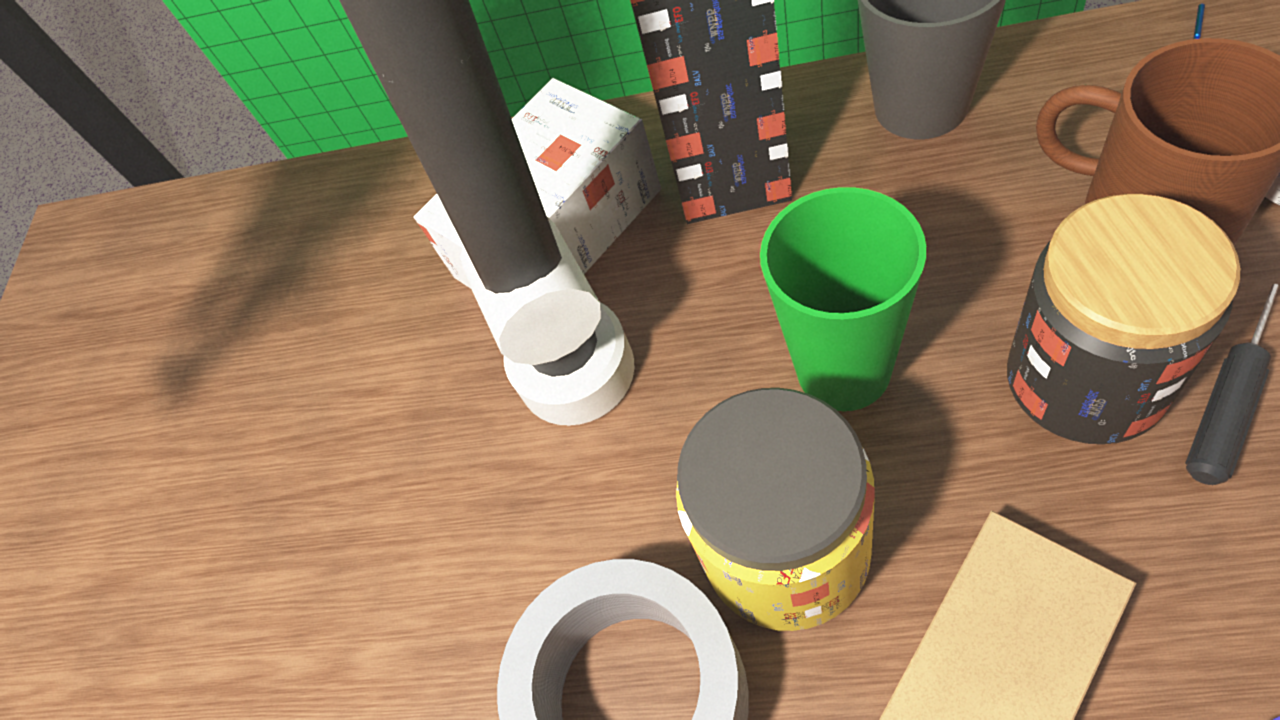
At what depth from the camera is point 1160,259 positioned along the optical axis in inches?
14.58

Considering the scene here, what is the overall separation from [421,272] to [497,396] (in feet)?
0.385

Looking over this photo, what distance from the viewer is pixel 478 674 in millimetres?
452

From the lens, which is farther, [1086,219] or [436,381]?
[436,381]

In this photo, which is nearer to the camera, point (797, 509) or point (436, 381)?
point (797, 509)

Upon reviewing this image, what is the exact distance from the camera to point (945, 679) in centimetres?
38.7

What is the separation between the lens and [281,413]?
560 millimetres

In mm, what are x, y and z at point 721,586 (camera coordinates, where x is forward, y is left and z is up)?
(400, -37, -102)

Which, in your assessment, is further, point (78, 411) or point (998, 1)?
point (78, 411)

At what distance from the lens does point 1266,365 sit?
43.4 cm

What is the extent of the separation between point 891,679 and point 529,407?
238mm

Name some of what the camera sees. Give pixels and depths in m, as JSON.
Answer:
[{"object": "cup", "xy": [843, 274], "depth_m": 0.463}, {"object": "jar", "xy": [1120, 316], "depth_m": 0.361}]

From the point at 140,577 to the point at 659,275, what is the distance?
0.355 meters

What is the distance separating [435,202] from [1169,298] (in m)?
0.384

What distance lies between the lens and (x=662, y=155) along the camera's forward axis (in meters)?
0.601

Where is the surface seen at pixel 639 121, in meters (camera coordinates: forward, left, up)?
(0.531, 0.000, 0.142)

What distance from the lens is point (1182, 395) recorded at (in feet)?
1.474

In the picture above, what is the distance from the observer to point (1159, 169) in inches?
17.01
